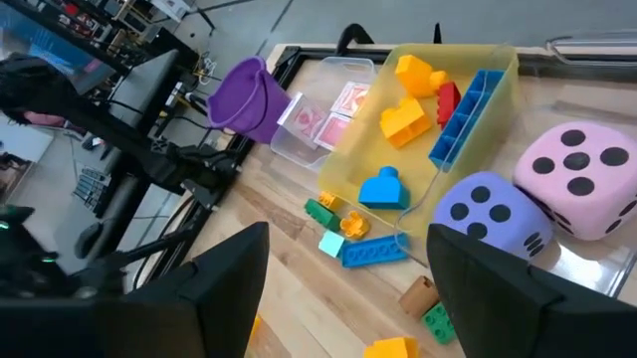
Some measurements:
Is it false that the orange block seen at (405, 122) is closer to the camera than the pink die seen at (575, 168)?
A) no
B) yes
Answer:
B) yes
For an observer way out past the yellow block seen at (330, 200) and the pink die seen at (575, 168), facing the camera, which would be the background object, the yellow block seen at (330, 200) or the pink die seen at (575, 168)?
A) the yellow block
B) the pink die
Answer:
B) the pink die
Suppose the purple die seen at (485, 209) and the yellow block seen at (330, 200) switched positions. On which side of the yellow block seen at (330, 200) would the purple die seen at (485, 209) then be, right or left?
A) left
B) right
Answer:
A) left
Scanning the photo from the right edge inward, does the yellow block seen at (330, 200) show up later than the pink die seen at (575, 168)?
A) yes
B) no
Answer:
A) yes
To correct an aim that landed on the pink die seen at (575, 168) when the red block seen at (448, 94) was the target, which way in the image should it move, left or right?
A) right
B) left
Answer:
B) left
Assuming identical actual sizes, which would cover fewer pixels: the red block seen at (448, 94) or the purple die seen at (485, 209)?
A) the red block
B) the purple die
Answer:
A) the red block
